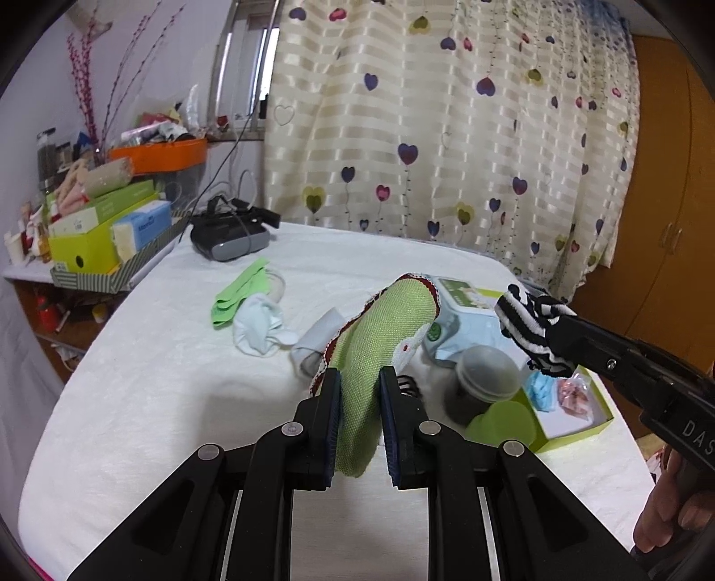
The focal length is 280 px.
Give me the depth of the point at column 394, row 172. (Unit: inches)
28.6 inches.
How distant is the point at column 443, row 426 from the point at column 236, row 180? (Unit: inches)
33.5 inches.
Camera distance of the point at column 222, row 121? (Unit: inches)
25.2 inches.
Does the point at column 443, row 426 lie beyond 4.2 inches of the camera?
Nope.
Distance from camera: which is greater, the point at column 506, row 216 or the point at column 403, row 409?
The point at column 506, row 216.
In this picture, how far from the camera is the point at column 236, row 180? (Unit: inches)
28.1 inches.
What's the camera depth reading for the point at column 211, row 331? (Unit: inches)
11.7 inches.
